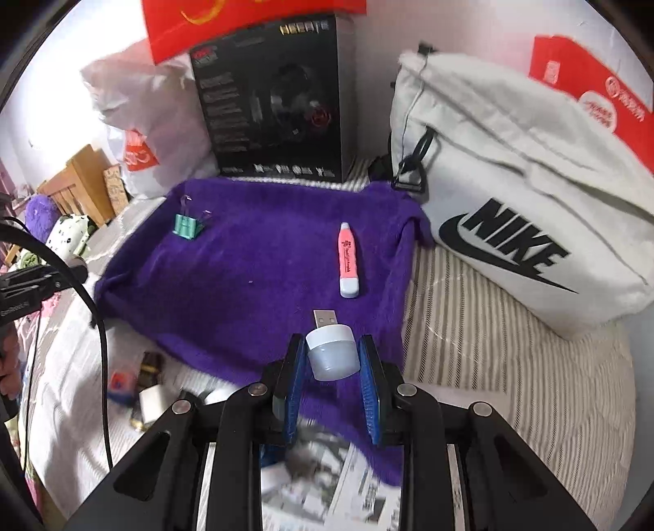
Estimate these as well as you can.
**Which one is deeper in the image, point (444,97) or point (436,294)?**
point (436,294)

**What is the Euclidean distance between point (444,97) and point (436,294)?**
18.0 cm

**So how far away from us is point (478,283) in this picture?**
22.4 cm

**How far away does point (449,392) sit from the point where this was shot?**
16.1 cm

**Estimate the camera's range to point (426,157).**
18.9 cm

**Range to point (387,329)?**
16.6 cm

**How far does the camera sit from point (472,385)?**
16.6 cm

